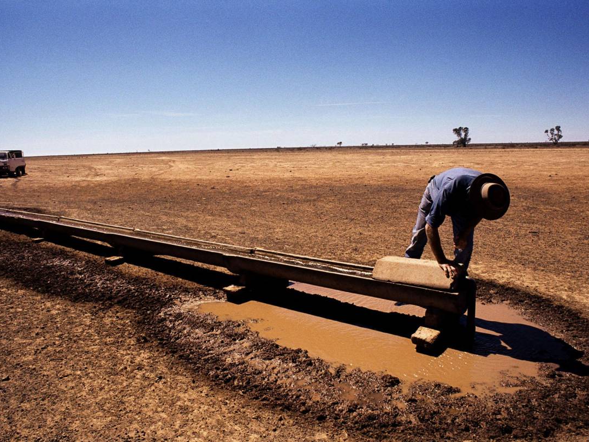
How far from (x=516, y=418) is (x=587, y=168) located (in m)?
21.3

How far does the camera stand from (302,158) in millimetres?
39604

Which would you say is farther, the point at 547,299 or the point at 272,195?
the point at 272,195

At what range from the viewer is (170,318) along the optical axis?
190 inches

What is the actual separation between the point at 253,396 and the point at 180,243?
4.22 m

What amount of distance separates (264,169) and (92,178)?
1029cm

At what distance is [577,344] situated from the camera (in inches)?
159

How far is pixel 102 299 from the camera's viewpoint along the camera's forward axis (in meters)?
5.47

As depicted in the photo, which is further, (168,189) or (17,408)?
(168,189)

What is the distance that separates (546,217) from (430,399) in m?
8.26

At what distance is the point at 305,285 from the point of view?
5.98 m

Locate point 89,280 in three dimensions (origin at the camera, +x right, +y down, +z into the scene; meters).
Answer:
(-3.00, 0.87, 6.22)

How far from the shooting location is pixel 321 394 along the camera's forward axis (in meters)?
3.36

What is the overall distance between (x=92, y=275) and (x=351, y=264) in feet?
13.1

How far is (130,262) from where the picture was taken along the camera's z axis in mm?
7130

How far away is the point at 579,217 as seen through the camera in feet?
31.8

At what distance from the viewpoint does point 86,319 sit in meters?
4.83

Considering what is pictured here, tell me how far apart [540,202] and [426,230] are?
31.7ft

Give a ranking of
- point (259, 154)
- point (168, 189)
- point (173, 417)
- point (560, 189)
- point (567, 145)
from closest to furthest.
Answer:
point (173, 417), point (560, 189), point (168, 189), point (259, 154), point (567, 145)

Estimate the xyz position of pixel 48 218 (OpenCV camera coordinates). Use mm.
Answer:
(-5972, -67, 10302)

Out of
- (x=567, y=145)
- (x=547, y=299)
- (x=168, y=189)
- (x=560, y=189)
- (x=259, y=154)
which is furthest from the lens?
(x=567, y=145)

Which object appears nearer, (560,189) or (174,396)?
(174,396)

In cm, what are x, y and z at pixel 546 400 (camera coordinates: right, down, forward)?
(188, 134, 321)
